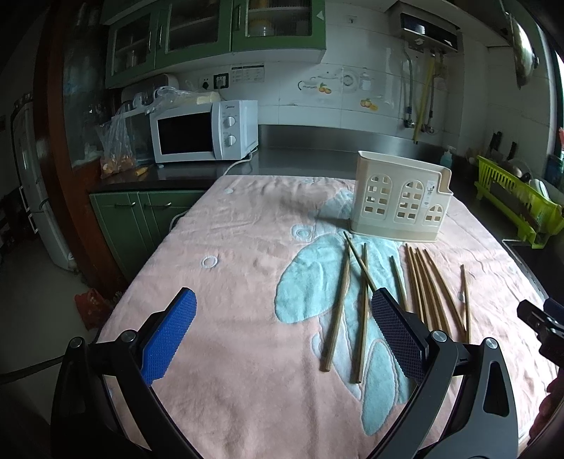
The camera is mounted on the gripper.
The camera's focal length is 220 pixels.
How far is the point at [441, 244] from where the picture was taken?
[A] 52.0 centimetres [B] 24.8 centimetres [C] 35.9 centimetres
C
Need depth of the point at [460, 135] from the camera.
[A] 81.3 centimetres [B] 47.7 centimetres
A
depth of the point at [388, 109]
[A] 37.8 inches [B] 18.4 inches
A
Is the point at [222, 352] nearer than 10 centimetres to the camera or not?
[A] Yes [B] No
B
